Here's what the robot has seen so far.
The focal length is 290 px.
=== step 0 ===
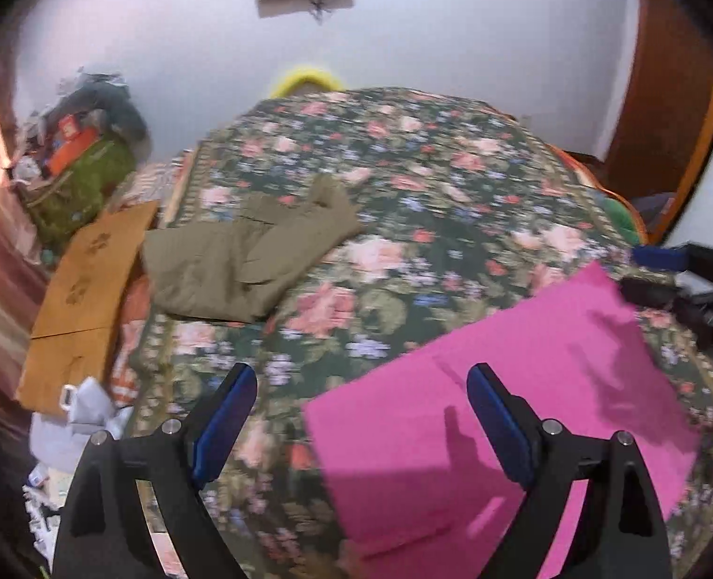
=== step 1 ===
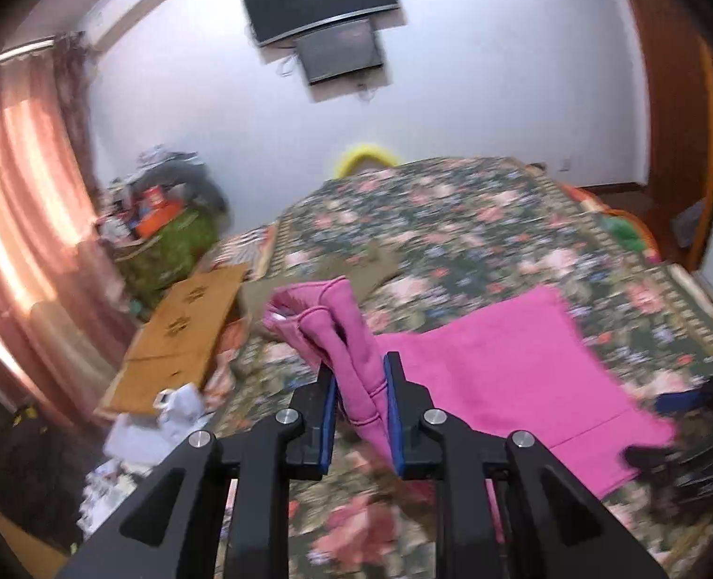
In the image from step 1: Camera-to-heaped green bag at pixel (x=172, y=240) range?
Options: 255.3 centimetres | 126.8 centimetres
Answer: 126.8 centimetres
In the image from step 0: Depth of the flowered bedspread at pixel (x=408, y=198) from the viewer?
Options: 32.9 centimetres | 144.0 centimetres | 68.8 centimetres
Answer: 32.9 centimetres
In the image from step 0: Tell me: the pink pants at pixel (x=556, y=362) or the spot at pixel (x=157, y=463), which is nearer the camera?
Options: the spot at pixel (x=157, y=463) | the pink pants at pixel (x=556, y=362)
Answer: the spot at pixel (x=157, y=463)
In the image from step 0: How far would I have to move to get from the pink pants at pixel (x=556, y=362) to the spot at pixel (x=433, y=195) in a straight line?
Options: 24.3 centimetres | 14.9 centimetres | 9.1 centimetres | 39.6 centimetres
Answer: 24.3 centimetres
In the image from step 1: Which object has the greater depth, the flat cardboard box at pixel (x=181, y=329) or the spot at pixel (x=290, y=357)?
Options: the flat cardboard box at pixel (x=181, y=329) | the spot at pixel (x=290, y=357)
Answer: the flat cardboard box at pixel (x=181, y=329)
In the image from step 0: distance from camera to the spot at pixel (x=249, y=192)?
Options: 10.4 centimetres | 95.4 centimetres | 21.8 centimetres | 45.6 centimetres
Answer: 45.6 centimetres
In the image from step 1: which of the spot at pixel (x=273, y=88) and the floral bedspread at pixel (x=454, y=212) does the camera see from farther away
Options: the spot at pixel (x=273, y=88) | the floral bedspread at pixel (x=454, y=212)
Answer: the spot at pixel (x=273, y=88)
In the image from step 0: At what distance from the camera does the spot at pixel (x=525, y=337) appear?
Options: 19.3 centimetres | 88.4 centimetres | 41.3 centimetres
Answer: 19.3 centimetres
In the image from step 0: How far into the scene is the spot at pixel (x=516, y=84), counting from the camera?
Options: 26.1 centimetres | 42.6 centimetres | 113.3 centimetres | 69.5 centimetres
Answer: 113.3 centimetres
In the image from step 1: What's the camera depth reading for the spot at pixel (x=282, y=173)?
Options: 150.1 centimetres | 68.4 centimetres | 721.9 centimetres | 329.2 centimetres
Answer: 150.1 centimetres
